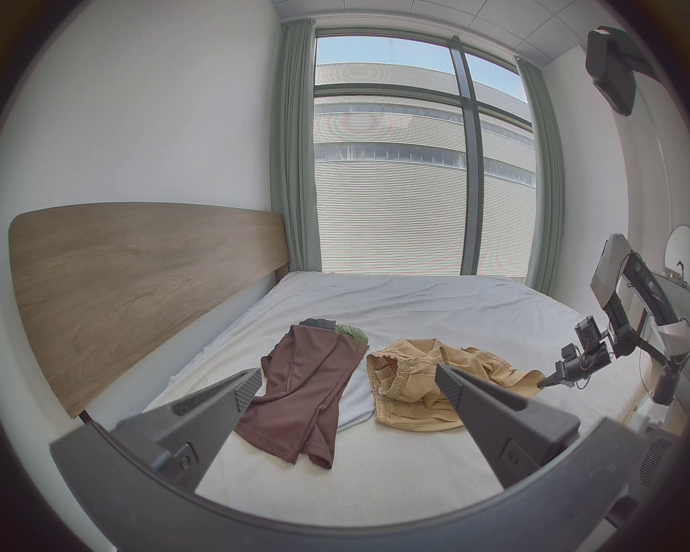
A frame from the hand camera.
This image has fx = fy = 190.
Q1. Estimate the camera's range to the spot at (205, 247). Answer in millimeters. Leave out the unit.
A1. 589

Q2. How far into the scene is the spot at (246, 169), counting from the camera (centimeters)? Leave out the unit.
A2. 93.7

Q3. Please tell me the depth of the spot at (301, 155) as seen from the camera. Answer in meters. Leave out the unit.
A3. 1.207

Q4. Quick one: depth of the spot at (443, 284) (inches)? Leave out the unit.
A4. 47.6

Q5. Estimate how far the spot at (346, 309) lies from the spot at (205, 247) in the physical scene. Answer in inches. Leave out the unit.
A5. 25.3

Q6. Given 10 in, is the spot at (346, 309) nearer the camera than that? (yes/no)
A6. no

